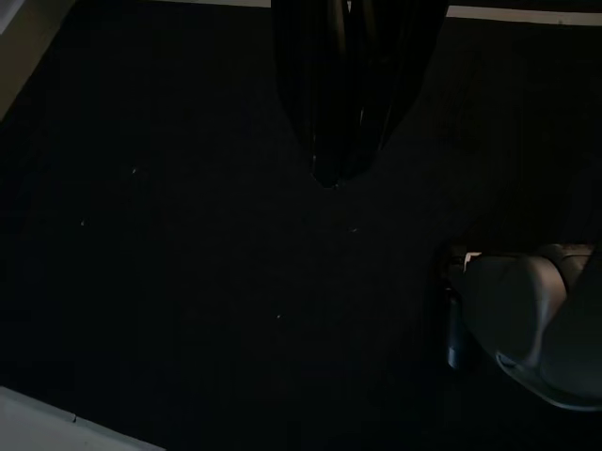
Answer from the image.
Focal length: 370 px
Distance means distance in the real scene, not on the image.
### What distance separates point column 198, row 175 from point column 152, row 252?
Looks like 12.3 cm.

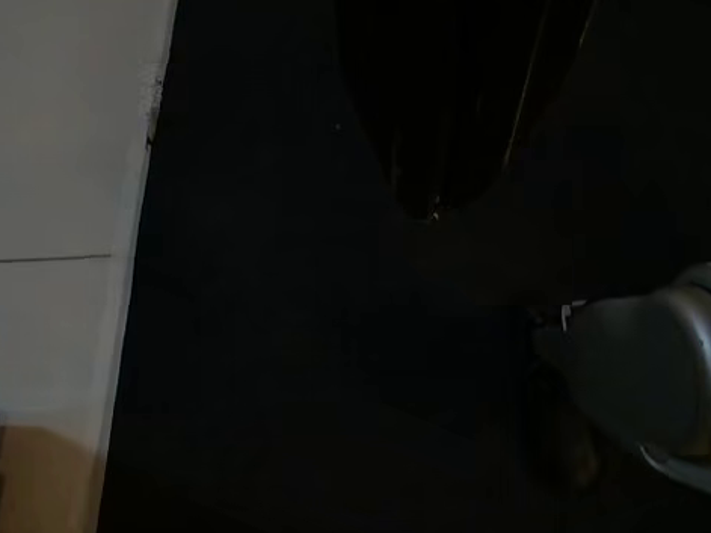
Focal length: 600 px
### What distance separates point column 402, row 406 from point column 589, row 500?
Looks like 18.2 cm.

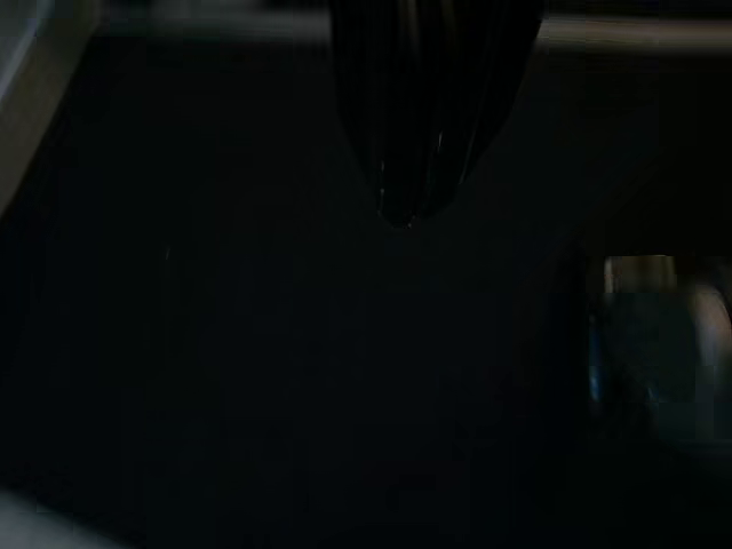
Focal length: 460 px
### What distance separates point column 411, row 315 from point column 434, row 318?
Looks like 2.1 cm.

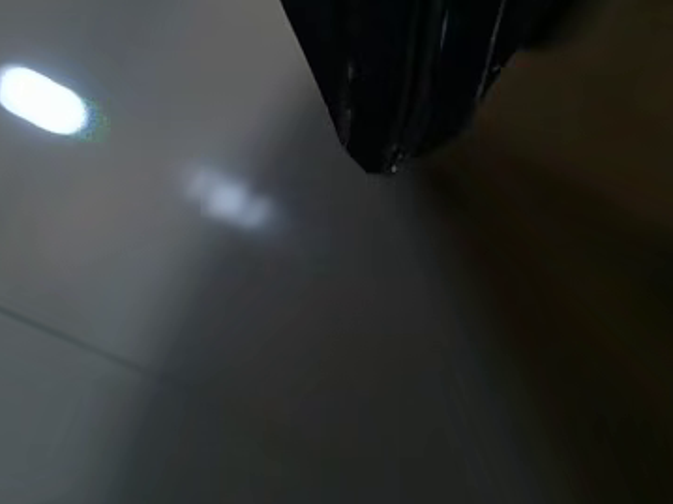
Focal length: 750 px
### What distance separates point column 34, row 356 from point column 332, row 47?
Looks like 94.7 cm.

